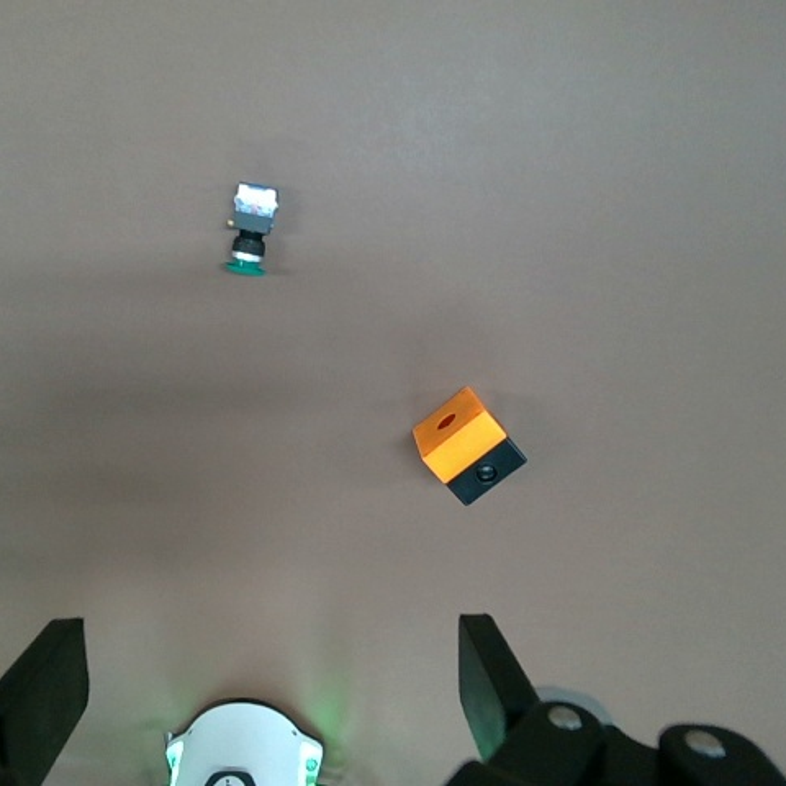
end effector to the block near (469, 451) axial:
39.6cm
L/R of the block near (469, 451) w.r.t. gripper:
right
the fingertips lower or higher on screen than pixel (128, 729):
higher
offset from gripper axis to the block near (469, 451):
right 15.1cm / down 3.6cm
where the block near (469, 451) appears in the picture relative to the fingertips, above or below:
above
